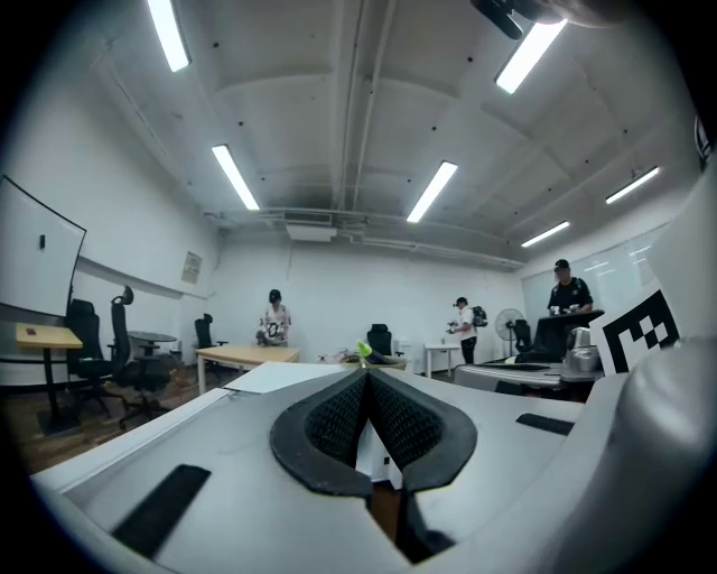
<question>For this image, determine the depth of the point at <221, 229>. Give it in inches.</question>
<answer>122.9</answer>
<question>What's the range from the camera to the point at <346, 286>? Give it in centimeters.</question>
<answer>347.7</answer>
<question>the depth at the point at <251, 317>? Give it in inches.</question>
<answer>119.1</answer>
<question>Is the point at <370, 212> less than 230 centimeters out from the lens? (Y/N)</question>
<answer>N.</answer>
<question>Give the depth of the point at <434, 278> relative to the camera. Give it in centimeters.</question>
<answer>381.6</answer>
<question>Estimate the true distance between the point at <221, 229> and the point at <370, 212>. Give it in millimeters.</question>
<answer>3473</answer>
